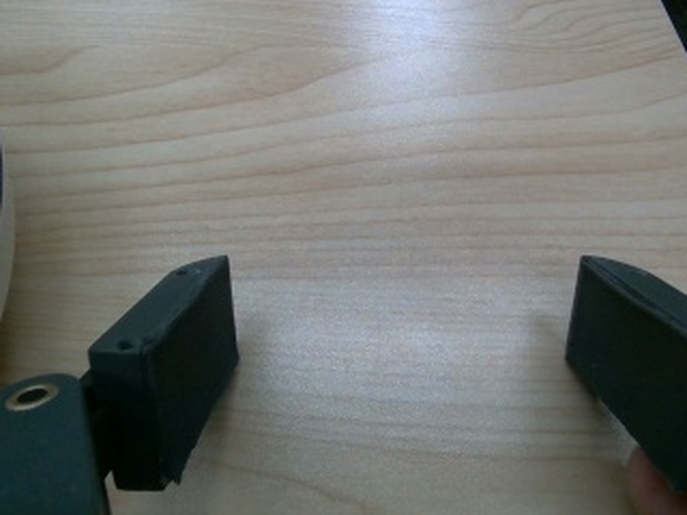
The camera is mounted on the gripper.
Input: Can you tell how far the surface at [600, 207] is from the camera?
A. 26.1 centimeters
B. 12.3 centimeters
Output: B.
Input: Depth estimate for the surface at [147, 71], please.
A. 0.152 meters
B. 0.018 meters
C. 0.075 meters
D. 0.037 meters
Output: A.
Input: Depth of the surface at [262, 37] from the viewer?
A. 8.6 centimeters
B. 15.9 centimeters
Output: B.
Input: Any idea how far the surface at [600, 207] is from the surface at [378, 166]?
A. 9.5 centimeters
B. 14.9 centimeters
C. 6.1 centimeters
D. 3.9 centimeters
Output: C.
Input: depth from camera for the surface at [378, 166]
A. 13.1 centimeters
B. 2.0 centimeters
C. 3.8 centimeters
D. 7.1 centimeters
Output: A.
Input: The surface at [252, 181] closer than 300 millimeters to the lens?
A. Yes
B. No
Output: A.
